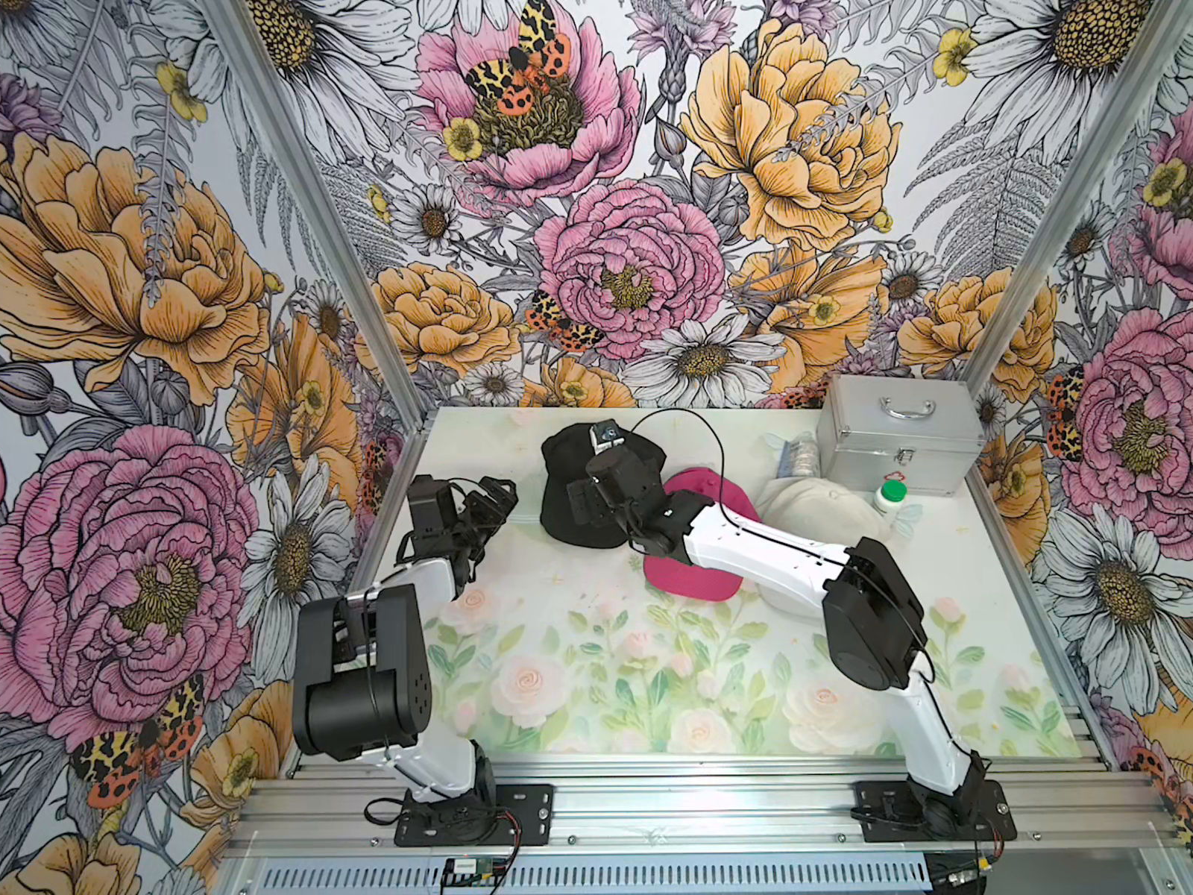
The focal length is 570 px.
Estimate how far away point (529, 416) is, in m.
1.23
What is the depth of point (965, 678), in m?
0.88
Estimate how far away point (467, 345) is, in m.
1.14
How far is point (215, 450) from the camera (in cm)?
71.4
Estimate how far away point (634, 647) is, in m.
0.91
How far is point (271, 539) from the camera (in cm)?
82.0
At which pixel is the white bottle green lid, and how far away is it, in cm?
(892, 494), 98.2 cm
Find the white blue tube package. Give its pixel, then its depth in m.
(800, 457), 1.135 m
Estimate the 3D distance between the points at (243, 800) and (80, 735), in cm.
28.7
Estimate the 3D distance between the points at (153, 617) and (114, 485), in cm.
15.6
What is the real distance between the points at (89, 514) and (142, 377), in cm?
15.4
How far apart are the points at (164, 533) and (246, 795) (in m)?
0.39
